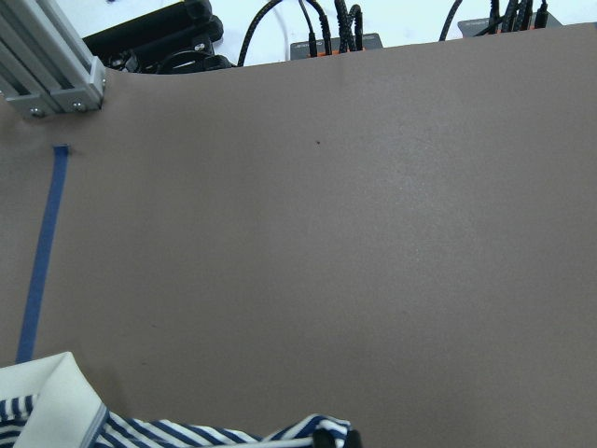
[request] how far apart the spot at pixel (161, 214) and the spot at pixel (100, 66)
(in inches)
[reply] 4.9in
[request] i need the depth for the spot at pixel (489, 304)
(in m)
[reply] 0.242m
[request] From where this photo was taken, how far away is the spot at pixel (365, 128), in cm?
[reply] 30.0cm
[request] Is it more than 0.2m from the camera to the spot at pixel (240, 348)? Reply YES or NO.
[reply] YES
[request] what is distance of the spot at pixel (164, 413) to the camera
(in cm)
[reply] 23.5cm
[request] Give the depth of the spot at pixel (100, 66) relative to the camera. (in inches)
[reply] 12.4in
